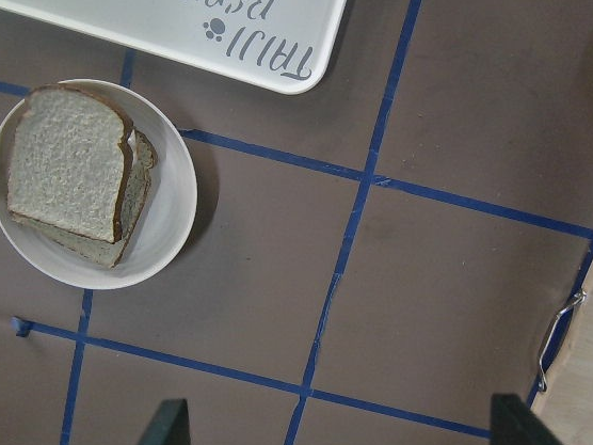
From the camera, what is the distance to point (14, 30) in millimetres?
466

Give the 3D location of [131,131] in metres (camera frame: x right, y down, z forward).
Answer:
(-0.145, -0.080, 0.440)

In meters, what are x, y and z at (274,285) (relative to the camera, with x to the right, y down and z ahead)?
(-0.022, 0.064, 0.506)

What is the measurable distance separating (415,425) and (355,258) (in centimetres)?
19.8

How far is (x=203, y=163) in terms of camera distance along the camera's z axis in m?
0.485

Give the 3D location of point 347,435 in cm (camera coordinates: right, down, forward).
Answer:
(5.5, 23.3, 53.7)

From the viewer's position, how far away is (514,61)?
1.487 ft

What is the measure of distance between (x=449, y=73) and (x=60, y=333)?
0.473 meters

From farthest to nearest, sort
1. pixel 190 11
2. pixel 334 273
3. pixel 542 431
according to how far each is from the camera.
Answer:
pixel 334 273
pixel 190 11
pixel 542 431

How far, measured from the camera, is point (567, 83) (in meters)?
0.455

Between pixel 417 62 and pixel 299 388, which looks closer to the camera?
pixel 417 62

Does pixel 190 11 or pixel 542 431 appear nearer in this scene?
pixel 542 431

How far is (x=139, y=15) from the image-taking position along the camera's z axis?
0.457 m

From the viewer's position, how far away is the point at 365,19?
0.451 meters

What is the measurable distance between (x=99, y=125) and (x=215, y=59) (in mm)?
121

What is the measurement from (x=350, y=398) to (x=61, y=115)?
15.55 inches

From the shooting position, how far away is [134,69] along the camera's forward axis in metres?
0.470

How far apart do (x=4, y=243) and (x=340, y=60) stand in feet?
1.262

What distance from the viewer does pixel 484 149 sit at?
0.470 meters

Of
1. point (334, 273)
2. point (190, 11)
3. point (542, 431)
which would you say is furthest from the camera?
point (334, 273)

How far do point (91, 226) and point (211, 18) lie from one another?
0.726 ft

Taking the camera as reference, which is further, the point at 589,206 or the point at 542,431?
the point at 589,206

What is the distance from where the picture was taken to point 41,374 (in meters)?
0.536
